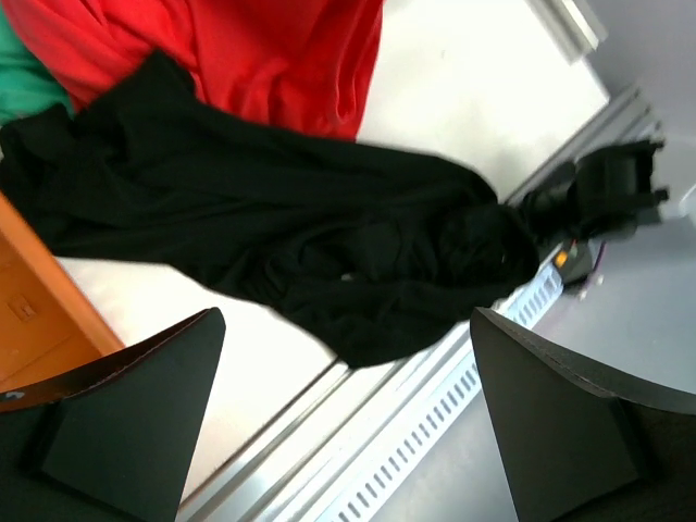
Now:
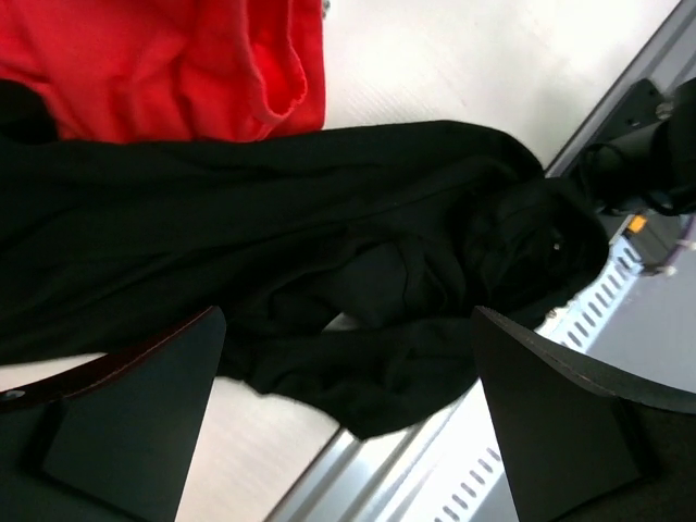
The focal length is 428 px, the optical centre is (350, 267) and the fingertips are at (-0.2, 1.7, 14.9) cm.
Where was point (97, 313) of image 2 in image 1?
[185, 229]
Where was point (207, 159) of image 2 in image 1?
[283, 141]
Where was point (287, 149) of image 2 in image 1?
[335, 147]
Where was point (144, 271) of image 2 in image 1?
[223, 207]
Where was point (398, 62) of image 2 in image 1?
[406, 115]
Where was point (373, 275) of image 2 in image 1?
[378, 240]
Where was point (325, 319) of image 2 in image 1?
[337, 272]
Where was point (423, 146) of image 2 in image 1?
[418, 168]
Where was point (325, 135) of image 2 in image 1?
[357, 146]
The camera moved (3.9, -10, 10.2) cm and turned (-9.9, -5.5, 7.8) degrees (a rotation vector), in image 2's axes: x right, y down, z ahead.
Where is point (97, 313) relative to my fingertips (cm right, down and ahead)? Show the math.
Match in image 1: (185, 229)
Lens distortion: small
Without the rotation = (185, 229) rotated by (9.9, 5.5, -7.8) degrees = (218, 175)
Disparity in y = 175 - 313 = -138 px
Pixels from centre = 175 - 267 = -92 px
Depth = (focal length * move down - pixels from centre * move ahead) / disparity = (428 * (-10) - (-92) * 10.2) / (-138) = (-4280 - (-938.4)) / (-138) = -3341.6 / (-138) = 24.2 cm
Right of the camera: about -14.5 cm
Down from the camera: about 2.6 cm
From the fingertips = (right, down, depth) - fingertips = (-14.5, 2.6, 24.2) - (-0.2, 1.7, 14.9) = (-14.3, 0.9, 9.3) cm
Between the fingers? no
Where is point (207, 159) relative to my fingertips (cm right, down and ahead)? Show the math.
Match in image 1: (283, 141)
Lens distortion: small
Without the rotation = (283, 141) rotated by (9.9, 5.5, -7.8) degrees = (299, 66)
Disparity in y = 66 - 159 = -93 px
Pixels from centre = 66 - 267 = -201 px
Depth = (focal length * move down - pixels from centre * move ahead) / disparity = (428 * (-10) - (-201) * 10.2) / (-93) = (-4280 - (-2050.2)) / (-93) = -2229.8 / (-93) = 24.0 cm
Right of the camera = (x - centre x) * depth / focal length = (207 - 350) * 24.0 / 428 = -8.0 cm
Down from the camera = (y - centre y) * depth / focal length = (159 - 267) * 24.0 / 428 = -6.1 cm
From the fingertips = (right, down, depth) - fingertips = (-8.0, -6.1, 24.0) - (-0.2, 1.7, 14.9) = (-7.8, -7.8, 9.1) cm
Between the fingers? no
